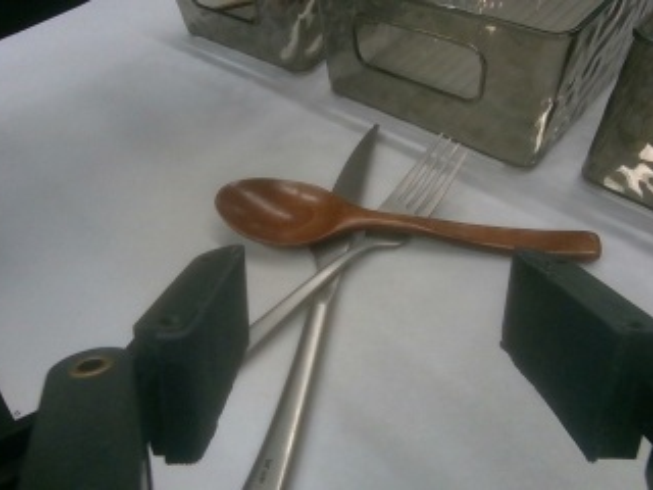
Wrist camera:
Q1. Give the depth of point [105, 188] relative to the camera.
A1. around 27.8 centimetres

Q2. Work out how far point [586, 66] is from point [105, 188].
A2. around 27.8 centimetres

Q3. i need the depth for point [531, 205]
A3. around 22.3 centimetres

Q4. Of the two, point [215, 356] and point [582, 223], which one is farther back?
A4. point [582, 223]

